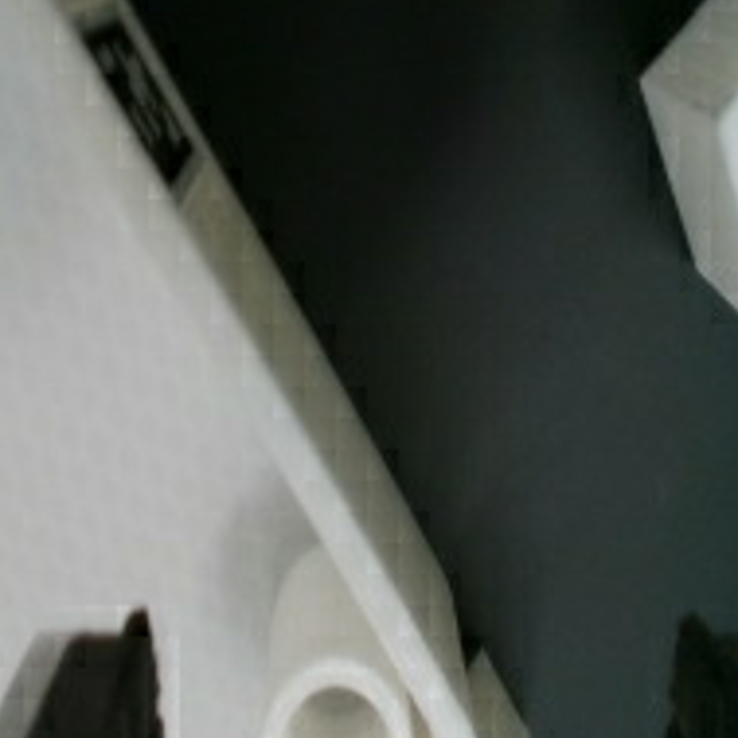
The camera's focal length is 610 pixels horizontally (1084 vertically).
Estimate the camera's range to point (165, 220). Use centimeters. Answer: 10.4 centimeters.
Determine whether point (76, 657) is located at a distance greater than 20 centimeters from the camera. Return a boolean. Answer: False
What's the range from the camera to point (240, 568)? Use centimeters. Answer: 15.3 centimeters.
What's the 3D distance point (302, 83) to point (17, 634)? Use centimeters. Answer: 10.4 centimeters.
